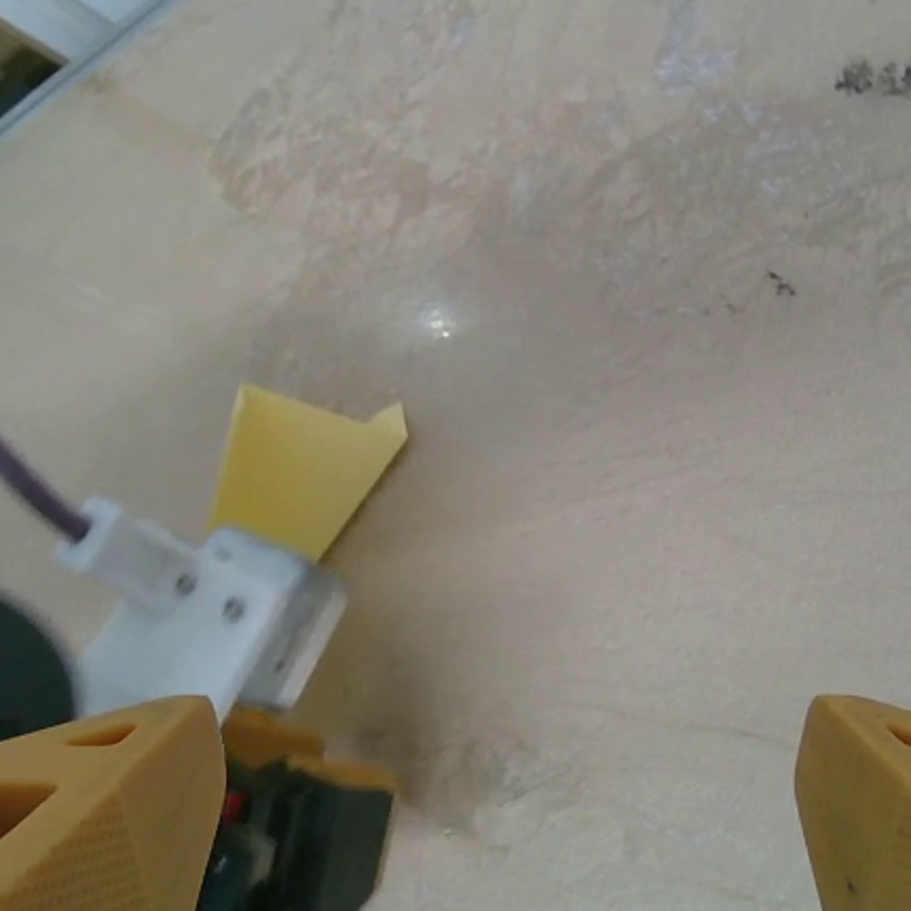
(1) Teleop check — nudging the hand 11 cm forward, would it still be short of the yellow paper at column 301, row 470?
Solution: yes
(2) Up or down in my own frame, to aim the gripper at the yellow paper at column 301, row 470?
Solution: It's down in the gripper's frame.
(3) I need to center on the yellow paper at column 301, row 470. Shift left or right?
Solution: Pretty sure it's left.
